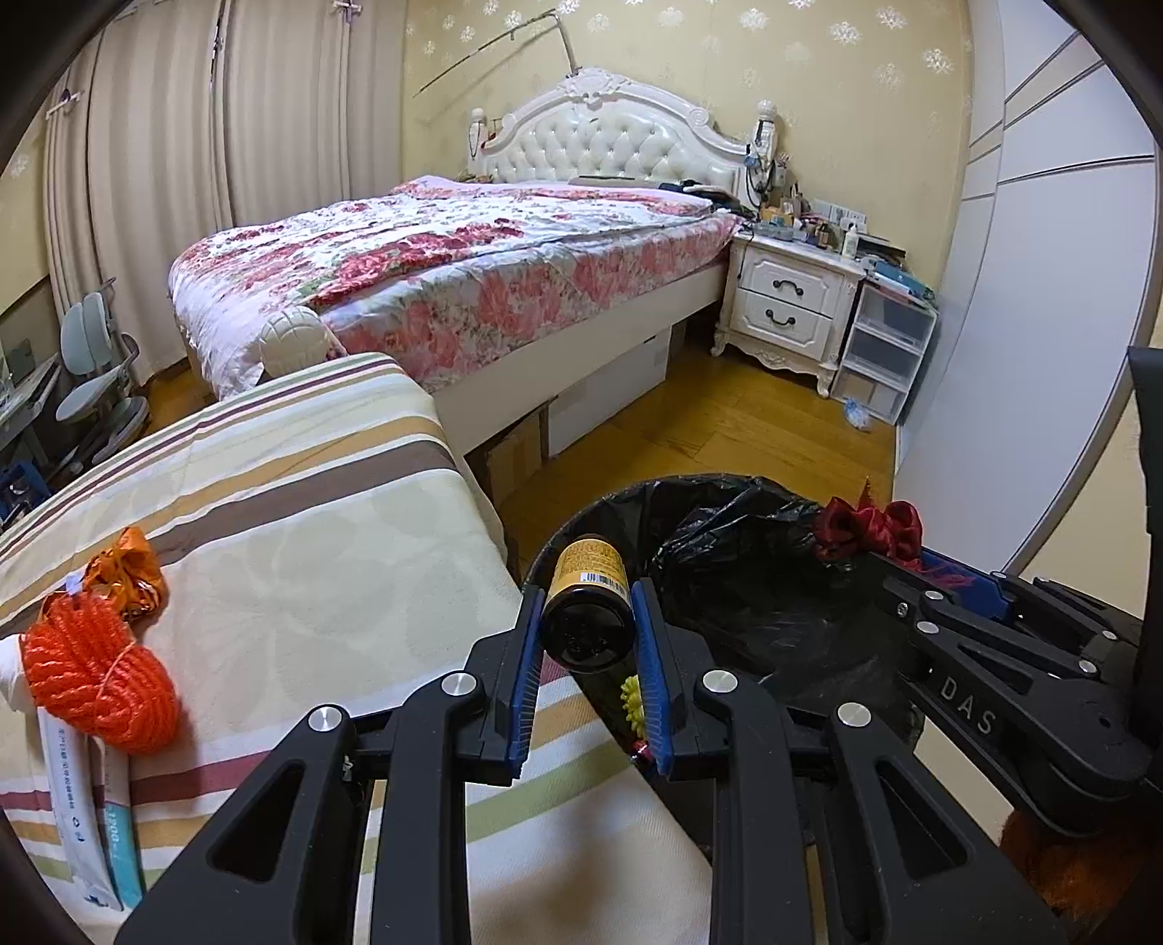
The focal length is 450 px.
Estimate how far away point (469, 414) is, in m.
0.820
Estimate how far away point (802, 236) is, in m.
1.477
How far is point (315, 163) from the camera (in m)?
1.815
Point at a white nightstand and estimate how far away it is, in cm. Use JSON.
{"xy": [789, 296], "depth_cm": 146.7}
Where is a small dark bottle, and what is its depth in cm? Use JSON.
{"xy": [587, 618], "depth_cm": 10.6}
